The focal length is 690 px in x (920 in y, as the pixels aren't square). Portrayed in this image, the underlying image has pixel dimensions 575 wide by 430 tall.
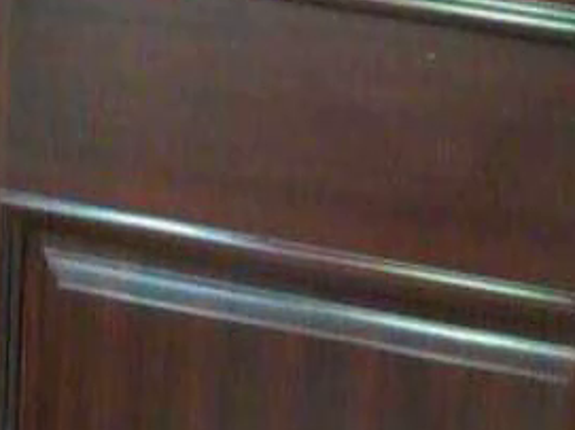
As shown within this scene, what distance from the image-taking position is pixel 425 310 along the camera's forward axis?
47.9 cm

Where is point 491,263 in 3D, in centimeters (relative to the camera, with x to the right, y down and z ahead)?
(13.8, 2.5, 47.1)

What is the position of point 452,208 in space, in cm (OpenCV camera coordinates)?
(11.2, -0.3, 46.9)

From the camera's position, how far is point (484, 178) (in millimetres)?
465

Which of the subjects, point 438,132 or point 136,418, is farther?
point 136,418

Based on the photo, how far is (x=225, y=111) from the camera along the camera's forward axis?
475mm

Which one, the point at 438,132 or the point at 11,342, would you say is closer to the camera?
the point at 438,132

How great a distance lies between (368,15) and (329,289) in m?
0.141

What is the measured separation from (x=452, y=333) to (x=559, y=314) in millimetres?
72

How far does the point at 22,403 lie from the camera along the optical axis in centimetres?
51.4

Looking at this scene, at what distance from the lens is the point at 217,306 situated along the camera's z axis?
492 millimetres

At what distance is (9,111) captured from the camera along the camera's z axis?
48.8 centimetres

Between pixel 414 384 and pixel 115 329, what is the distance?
0.216 meters

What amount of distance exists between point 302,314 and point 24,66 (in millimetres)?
232

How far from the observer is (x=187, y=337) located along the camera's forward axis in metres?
0.497

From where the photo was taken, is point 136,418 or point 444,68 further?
point 136,418

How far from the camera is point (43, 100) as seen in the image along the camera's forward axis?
48.5cm

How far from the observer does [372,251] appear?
18.80 inches

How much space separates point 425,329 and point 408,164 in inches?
3.45

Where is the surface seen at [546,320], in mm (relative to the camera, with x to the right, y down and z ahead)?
(177, 55, 472)

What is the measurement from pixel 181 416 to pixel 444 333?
195mm
